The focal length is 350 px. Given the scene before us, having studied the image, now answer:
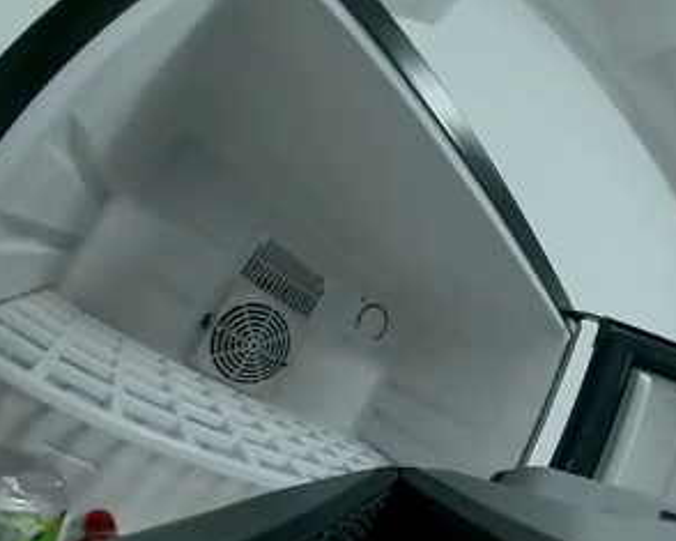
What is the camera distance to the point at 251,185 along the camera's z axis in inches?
13.21

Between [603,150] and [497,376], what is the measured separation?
119.3cm

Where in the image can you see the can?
(3, 539)

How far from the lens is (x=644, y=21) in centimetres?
107.4

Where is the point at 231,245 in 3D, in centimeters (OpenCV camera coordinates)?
(-10.2, -2.4, 33.2)

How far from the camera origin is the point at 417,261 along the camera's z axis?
0.319 meters

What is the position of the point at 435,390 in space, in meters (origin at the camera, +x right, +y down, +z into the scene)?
(0.106, 0.134, 0.360)

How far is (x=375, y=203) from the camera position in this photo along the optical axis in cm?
26.5

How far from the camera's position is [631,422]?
0.670 feet

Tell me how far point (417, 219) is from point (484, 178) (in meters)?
0.070

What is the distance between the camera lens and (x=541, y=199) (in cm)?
85.1

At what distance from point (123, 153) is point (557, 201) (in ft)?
3.364

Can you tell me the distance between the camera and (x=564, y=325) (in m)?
0.272

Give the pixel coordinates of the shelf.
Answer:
[157,397]

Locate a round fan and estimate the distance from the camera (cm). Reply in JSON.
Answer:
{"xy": [249, 341], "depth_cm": 34.2}

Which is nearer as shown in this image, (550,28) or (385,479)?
(385,479)

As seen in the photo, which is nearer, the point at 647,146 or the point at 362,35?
the point at 362,35

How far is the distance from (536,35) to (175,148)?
51.74 inches

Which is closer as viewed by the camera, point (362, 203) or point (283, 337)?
point (362, 203)

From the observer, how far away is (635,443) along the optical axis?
19.9cm
